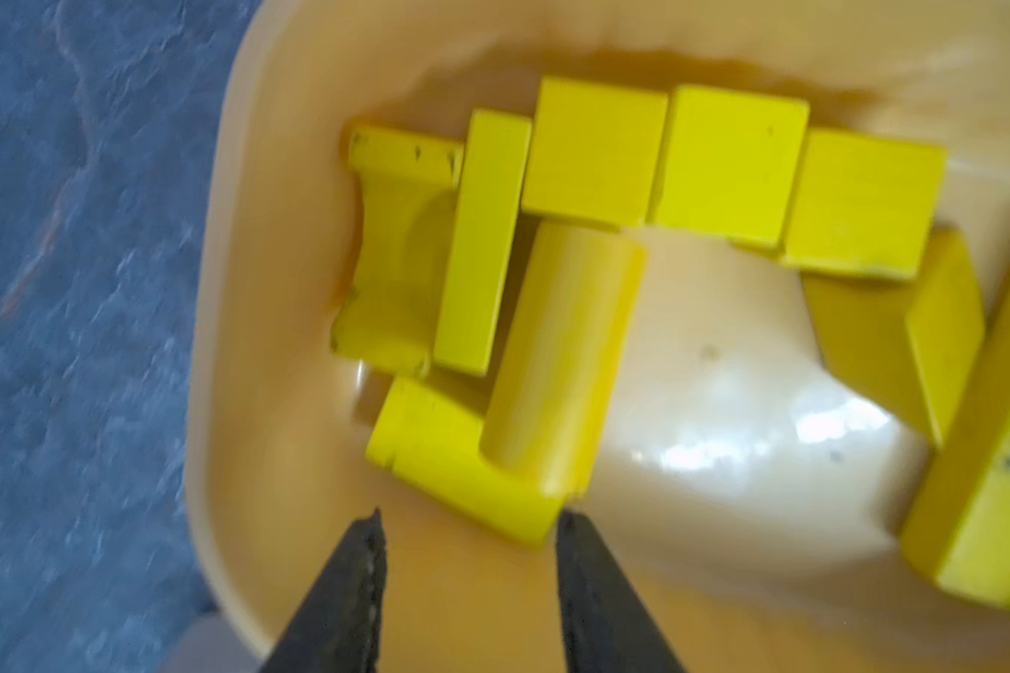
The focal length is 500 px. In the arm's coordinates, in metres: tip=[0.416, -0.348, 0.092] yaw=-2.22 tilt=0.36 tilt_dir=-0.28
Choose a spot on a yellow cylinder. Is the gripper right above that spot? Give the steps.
Yellow cylinder: at (543, 428)
Where the gripper would land: (477, 449)
Gap right in the picture ≈ 0.017 m
Gap up in the picture ≈ 0.009 m
Picture right, in the arm's axes = (cos(yaw), sin(yaw)) = (cos(-2.22), sin(-2.22)) = (-0.605, -0.797)
Picture up, in the arm's axes = (-sin(yaw), cos(yaw)) = (0.797, -0.605)
Move = gap right * picture right + gap up * picture up = 0.017 * (-0.605, -0.797) + 0.009 * (0.797, -0.605) = (-0.003, -0.019) m
Goal = tip + move = (0.416, -0.348) + (-0.003, -0.019) = (0.413, -0.367) m
Distance to move = sqrt((-0.003)^2 + (-0.019)^2) = 0.019 m
Lined up (within 0.02 m)? 0.019 < 0.02, so yes
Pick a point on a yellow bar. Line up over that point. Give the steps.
Yellow bar: at (499, 135)
Where the gripper would land: (477, 449)
Gap right in the picture ≈ 0.005 m
Gap up in the picture ≈ 0.076 m
Picture right, in the arm's axes = (cos(yaw), sin(yaw)) = (cos(-2.22), sin(-2.22)) = (-0.605, -0.797)
Picture up, in the arm's axes = (-sin(yaw), cos(yaw)) = (0.797, -0.605)
Move = gap right * picture right + gap up * picture up = 0.005 * (-0.605, -0.797) + 0.076 * (0.797, -0.605) = (0.058, -0.050) m
Goal = tip + move = (0.416, -0.348) + (0.058, -0.050) = (0.474, -0.398) m
Distance to move = sqrt(0.058^2 + (-0.050)^2) = 0.077 m
Lined up to begin with (within 0.02 m)? 0.077 >= 0.02, so no
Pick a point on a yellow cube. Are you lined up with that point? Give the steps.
Yellow cube: at (597, 132)
Where the gripper would land: (477, 449)
Gap right in the picture ≈ 0.028 m
Gap up in the picture ≈ 0.076 m
Picture right, in the arm's axes = (cos(yaw), sin(yaw)) = (cos(-2.22), sin(-2.22)) = (-0.605, -0.797)
Picture up, in the arm's axes = (-sin(yaw), cos(yaw)) = (0.797, -0.605)
Move = gap right * picture right + gap up * picture up = 0.028 * (-0.605, -0.797) + 0.076 * (0.797, -0.605) = (0.044, -0.068) m
Goal = tip + move = (0.416, -0.348) + (0.044, -0.068) = (0.460, -0.416) m
Distance to move = sqrt(0.044^2 + (-0.068)^2) = 0.081 m
Lined up (within 0.02 m)? 0.081 >= 0.02, so no
